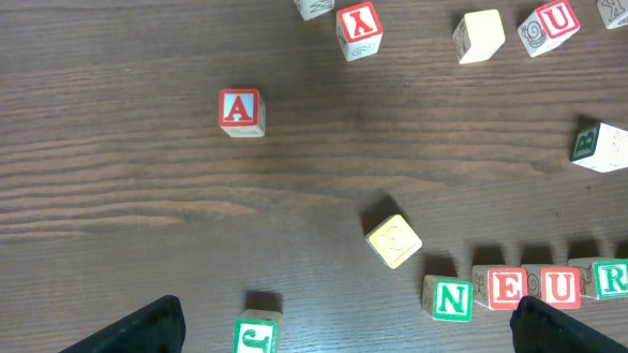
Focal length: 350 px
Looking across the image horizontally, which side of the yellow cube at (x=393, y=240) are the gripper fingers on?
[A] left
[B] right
A
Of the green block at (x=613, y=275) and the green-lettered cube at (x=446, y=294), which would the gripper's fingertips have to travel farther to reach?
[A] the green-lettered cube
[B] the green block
B
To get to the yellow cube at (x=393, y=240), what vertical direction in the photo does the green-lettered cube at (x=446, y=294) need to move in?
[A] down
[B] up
B
